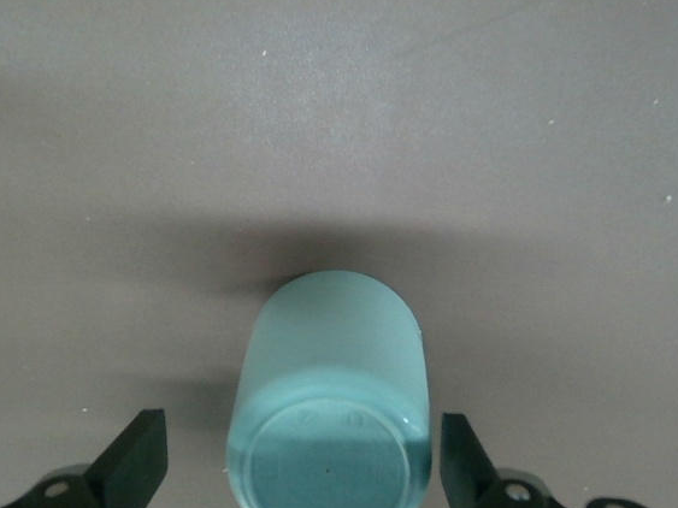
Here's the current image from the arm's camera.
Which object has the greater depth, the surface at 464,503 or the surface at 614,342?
surface at 614,342
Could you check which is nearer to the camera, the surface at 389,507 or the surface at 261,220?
surface at 389,507
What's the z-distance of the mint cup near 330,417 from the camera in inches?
4.7
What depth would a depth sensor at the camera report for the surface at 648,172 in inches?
7.5
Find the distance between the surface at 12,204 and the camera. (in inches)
7.7
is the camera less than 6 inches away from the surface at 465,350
Nope.
